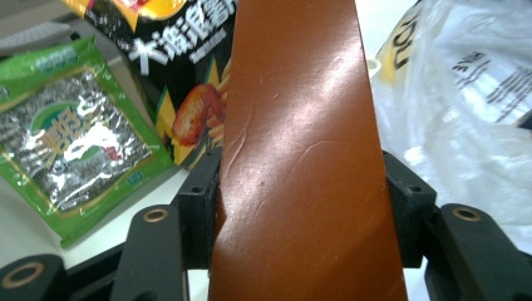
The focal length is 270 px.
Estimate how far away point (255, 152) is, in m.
0.083
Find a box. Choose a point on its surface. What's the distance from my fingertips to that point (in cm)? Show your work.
Where the fingertips would meet: at (289, 168), depth ≈ 11.4 cm
Box: at (301, 126), depth ≈ 8.6 cm
Forward = object depth − fingertip depth = 8.6 − 11.4 = -2.8 cm
Right of the fingertips ≈ 0.1 cm
Down from the fingertips ≈ -1.5 cm
Straight-line distance = √(forward² + right² + down²) = √((-2.8)² + 0.1² + (-1.5)²) = 3.2 cm
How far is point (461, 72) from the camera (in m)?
0.337
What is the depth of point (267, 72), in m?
0.095
